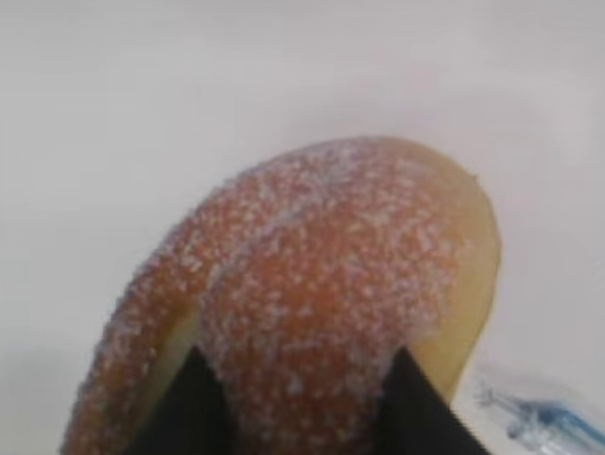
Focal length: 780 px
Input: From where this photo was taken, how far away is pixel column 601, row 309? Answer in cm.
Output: The depth is 22.0 cm.
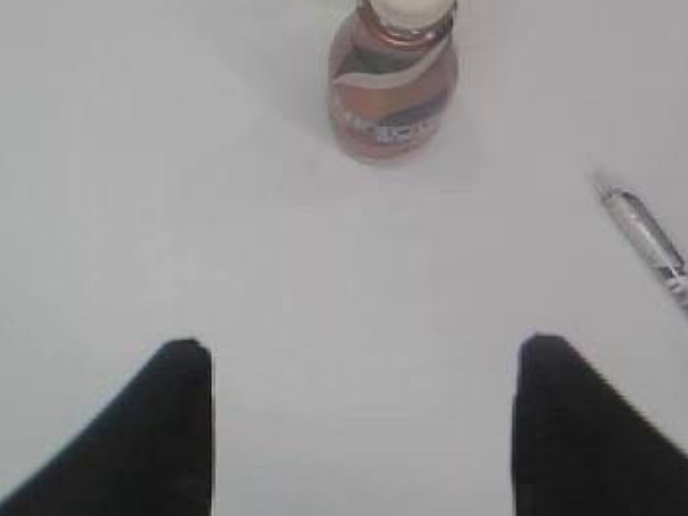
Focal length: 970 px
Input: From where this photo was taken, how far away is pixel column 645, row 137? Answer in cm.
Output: The depth is 49.1 cm.
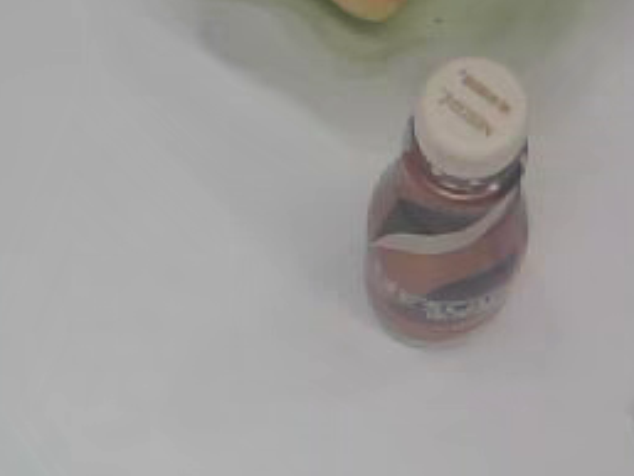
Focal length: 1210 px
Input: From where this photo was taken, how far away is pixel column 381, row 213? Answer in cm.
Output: The depth is 40.7 cm.
